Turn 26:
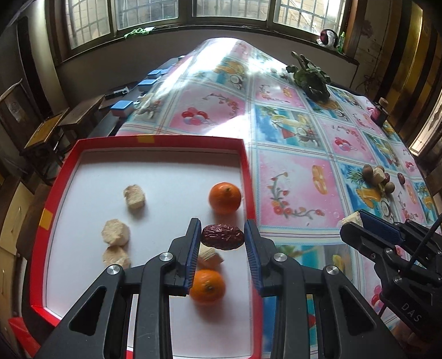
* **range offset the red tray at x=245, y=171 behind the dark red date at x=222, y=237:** 100 millimeters.
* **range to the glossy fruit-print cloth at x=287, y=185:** 231 millimeters.
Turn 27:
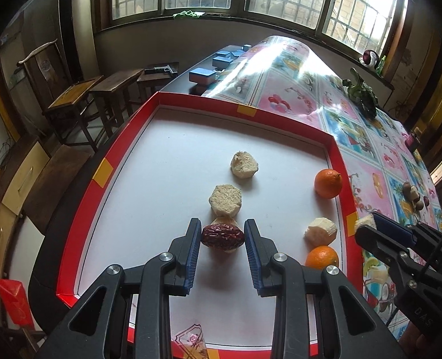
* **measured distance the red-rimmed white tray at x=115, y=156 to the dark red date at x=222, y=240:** 136 millimeters.
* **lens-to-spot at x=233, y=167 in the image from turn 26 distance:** 238 millimeters.
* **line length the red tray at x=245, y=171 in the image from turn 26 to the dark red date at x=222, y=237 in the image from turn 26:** 115 millimeters.
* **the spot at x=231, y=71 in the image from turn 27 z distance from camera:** 296 millimeters.
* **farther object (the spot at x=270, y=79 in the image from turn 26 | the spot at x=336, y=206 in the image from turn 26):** The spot at x=270, y=79 in the image from turn 26.
